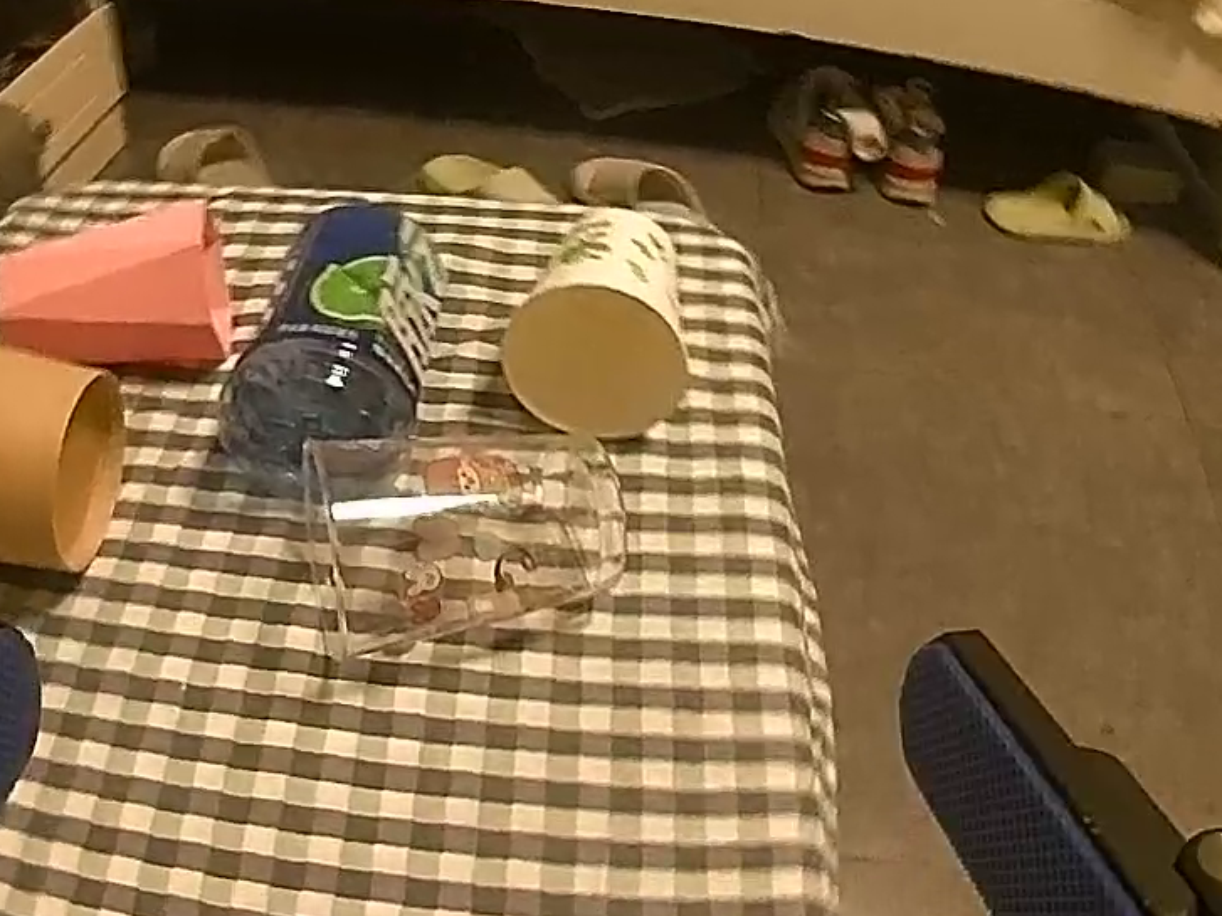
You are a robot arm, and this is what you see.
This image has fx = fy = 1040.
**Question:** What's the depth of the pink box in this frame, in metres?
**Answer:** 0.408m

**Question:** What does the blue plastic bottle measure across, in metres?
**Answer:** 0.061m

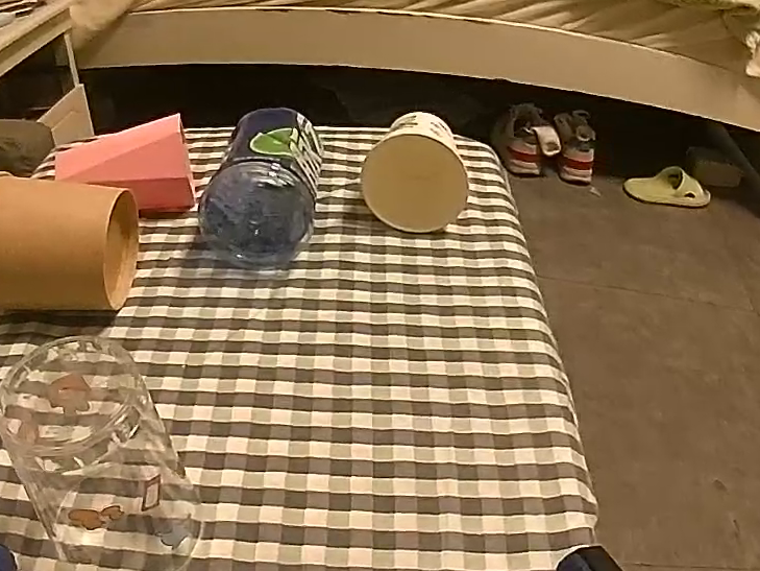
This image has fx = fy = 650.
**Question:** What's the depth of the blue bottle at (256, 212) in this frame, in metres?
**Answer:** 0.380m

**Question:** What does the blue bottle at (256, 212) measure across, in metres?
**Answer:** 0.064m

